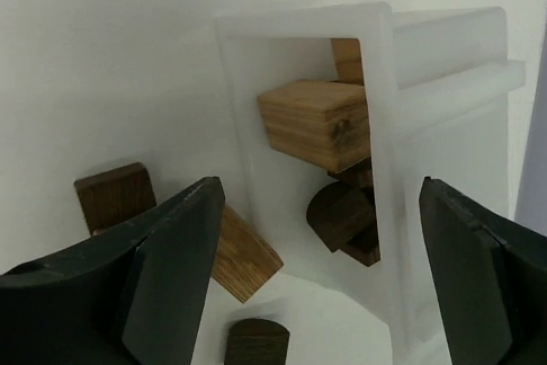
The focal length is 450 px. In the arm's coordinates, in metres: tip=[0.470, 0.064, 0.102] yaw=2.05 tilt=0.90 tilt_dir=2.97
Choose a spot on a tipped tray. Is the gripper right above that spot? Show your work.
Tipped tray: at (447, 70)
Going straight down, the gripper lands at: (205, 140)
Error right in the image: about 0.052 m
Error up in the image: about 0.037 m
Image right, in the arm's axes = (cos(yaw), sin(yaw)) = (cos(2.05), sin(2.05)) = (-0.461, 0.887)
Image up, in the arm's axes = (-sin(yaw), cos(yaw)) = (-0.887, -0.461)
Move = error right * image right + error up * image up = 0.052 * (-0.461, 0.887) + 0.037 * (-0.887, -0.461) = (-0.057, 0.029) m
Goal = tip + move = (0.470, 0.064) + (-0.057, 0.029) = (0.413, 0.093) m
Distance to move = sqrt((-0.057)^2 + 0.029^2) = 0.064 m
Lined up (within 0.02 m)? 0.064 >= 0.02, so no
